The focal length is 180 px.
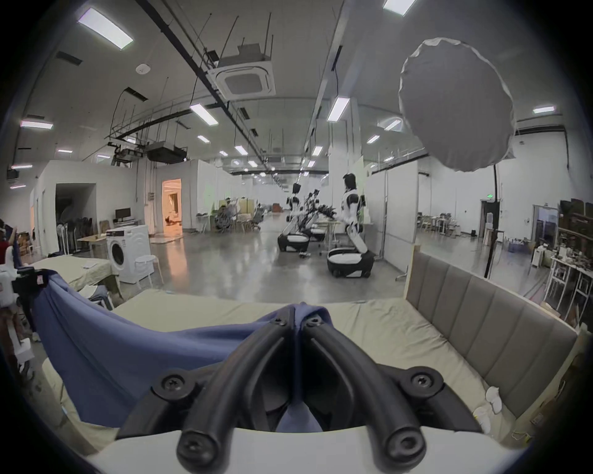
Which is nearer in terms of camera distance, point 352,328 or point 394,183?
point 352,328

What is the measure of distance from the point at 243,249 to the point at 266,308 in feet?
11.475

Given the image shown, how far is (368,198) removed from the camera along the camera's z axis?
3864mm

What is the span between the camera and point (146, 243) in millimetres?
2226

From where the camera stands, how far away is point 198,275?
2.595 metres

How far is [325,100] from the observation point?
216.19 inches

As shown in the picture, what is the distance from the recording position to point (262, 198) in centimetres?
816.7

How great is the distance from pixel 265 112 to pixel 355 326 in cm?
821.7

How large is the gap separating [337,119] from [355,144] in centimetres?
189.5

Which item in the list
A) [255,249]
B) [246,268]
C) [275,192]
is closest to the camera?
[246,268]

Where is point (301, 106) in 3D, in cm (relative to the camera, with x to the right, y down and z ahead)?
(22.5, -530.0, 588.8)

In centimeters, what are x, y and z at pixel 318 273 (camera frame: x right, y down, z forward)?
(35.7, 58.9, 281.7)

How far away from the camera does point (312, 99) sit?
540.6 cm

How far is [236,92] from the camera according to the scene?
2.438 m

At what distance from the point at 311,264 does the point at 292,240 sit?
3.016 feet

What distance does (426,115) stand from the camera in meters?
0.726

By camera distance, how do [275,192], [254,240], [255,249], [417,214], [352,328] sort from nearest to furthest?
[352,328] → [417,214] → [255,249] → [254,240] → [275,192]

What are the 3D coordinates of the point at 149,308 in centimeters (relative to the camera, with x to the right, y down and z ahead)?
(-94.3, 45.9, 80.6)

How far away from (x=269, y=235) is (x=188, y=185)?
418.6 cm

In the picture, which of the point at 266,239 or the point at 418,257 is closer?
the point at 418,257

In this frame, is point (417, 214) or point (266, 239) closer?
point (417, 214)

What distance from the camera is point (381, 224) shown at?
3.290 m

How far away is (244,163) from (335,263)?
296.45 inches
